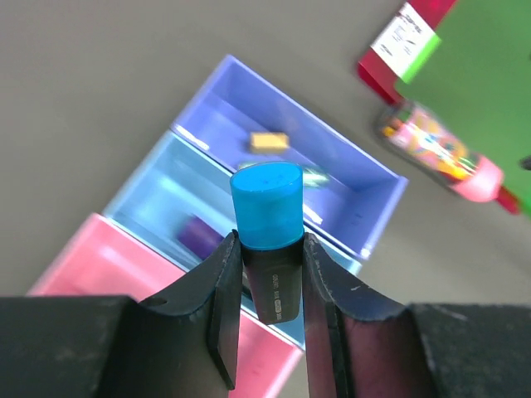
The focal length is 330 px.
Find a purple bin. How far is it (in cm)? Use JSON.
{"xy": [349, 211], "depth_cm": 30.8}
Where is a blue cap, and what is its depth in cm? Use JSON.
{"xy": [266, 190], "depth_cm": 10.9}
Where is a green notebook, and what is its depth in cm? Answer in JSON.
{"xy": [473, 82], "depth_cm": 35.4}
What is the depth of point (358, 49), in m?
0.342
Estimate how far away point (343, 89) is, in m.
0.334
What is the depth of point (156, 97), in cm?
29.8
